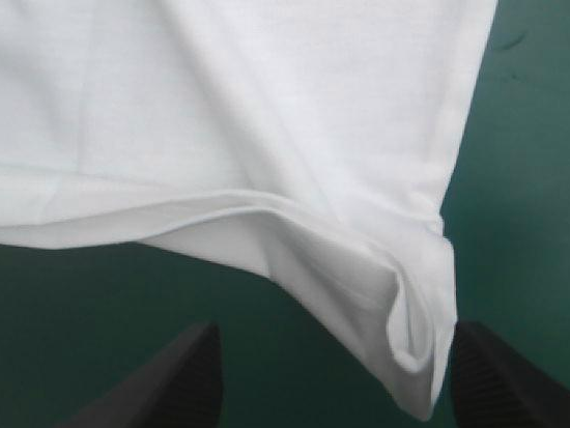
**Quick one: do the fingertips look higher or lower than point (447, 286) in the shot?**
Lower.

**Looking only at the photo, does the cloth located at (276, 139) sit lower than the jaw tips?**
No.

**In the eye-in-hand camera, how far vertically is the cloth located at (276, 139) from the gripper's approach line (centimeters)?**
Up 4.0 centimetres.

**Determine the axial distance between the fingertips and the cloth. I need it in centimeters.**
6.5 centimetres.

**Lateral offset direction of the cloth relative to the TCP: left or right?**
Left.

